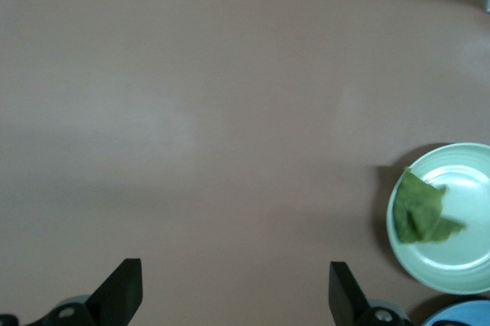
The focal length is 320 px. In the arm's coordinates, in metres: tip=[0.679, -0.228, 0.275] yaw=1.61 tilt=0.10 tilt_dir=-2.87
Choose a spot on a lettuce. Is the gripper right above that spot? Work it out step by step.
Lettuce: at (421, 211)
Going straight down, the gripper lands at: (254, 203)
Error right in the picture ≈ 0.215 m
Error up in the picture ≈ -0.010 m
Picture right, in the arm's axes = (cos(yaw), sin(yaw)) = (cos(1.61), sin(1.61)) = (-0.039, 0.999)
Picture up, in the arm's axes = (-sin(yaw), cos(yaw)) = (-0.999, -0.039)
Move = error right × picture right + error up × picture up = 0.215 × (-0.039, 0.999) + (-0.010) × (-0.999, -0.039) = (0.002, 0.215) m
New position = tip + move = (0.679, -0.228) + (0.002, 0.215) = (0.681, -0.013) m
Length of the move = √(0.002² + 0.215²) = 0.215 m
Lined up (within 0.02 m)? 0.215 ≥ 0.02, so no
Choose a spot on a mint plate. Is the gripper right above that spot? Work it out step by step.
Mint plate: at (484, 260)
Going straight down, the gripper lands at: (254, 203)
Error right in the picture ≈ 0.313 m
Error up in the picture ≈ -0.083 m
Picture right, in the arm's axes = (cos(yaw), sin(yaw)) = (cos(1.61), sin(1.61)) = (-0.039, 0.999)
Picture up, in the arm's axes = (-sin(yaw), cos(yaw)) = (-0.999, -0.039)
Move = error right × picture right + error up × picture up = 0.313 × (-0.039, 0.999) + (-0.083) × (-0.999, -0.039) = (0.071, 0.316) m
New position = tip + move = (0.679, -0.228) + (0.071, 0.316) = (0.750, 0.088) m
Length of the move = √(0.071² + 0.316²) = 0.324 m
Lined up (within 0.02 m)? 0.324 ≥ 0.02, so no
